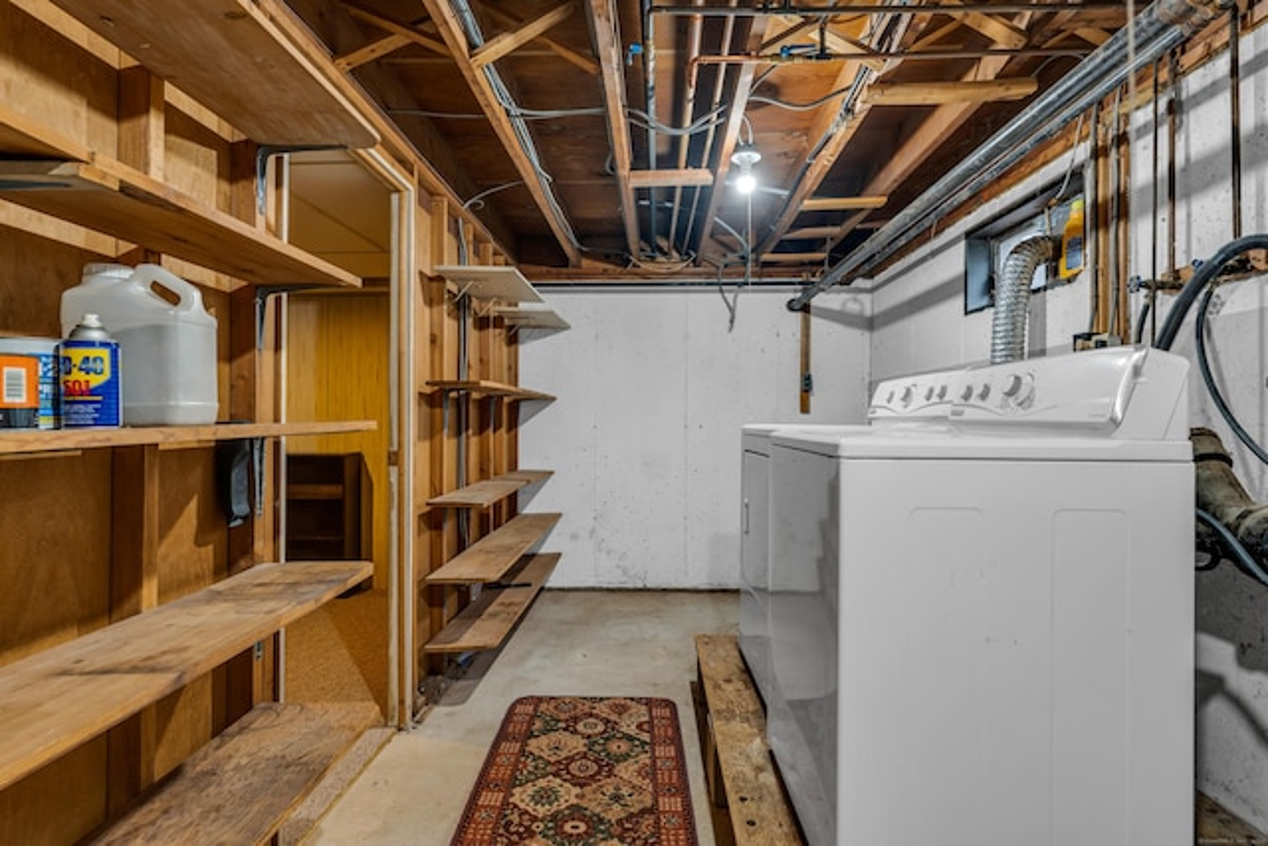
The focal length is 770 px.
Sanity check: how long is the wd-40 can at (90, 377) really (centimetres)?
17.3 centimetres
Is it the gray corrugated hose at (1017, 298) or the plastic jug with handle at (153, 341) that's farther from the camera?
the gray corrugated hose
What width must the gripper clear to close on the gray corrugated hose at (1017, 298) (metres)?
0.101 metres
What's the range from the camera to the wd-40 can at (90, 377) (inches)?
48.0 inches
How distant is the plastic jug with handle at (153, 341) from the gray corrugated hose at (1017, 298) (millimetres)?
2135 millimetres
